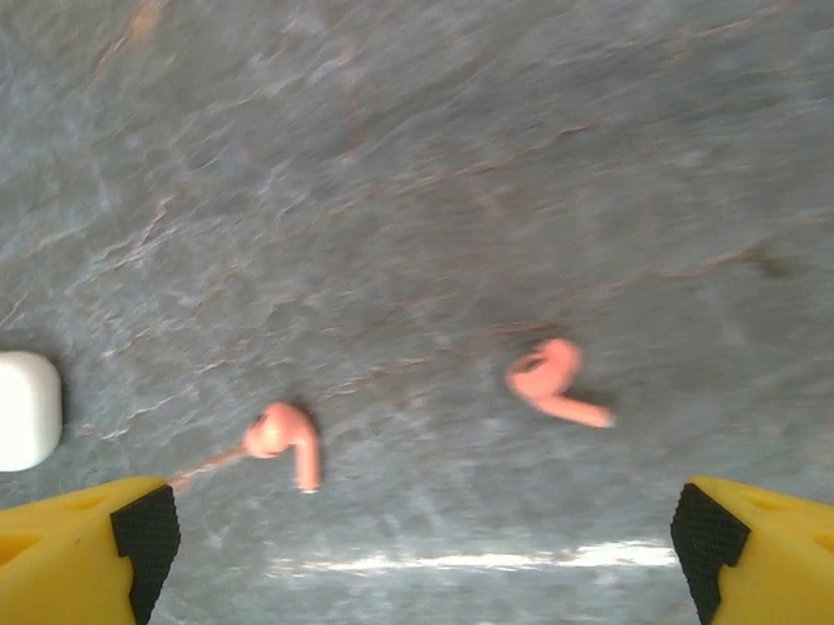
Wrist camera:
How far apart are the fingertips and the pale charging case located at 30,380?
Approximately 178 millimeters
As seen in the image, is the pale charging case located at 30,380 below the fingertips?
No
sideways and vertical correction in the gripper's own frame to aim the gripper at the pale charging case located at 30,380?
Left: 149 millimeters, then down: 36 millimeters
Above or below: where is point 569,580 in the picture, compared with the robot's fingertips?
Below
